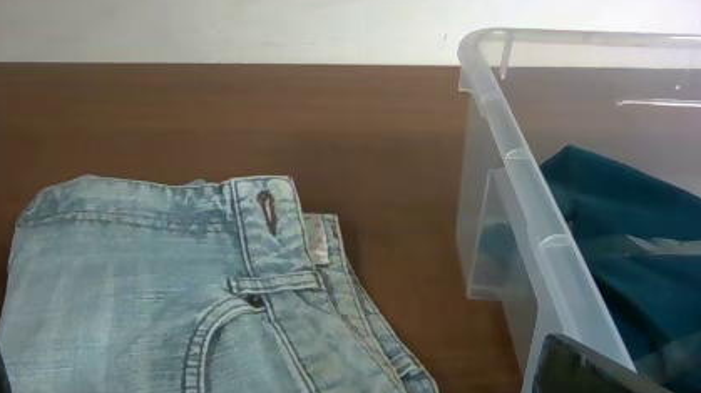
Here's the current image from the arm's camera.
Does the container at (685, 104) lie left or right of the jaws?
For the container, it's right.

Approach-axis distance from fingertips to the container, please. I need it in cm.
Roughly 23.5 cm.

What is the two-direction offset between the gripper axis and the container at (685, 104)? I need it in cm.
Go 24.3 cm right and 3.0 cm down.

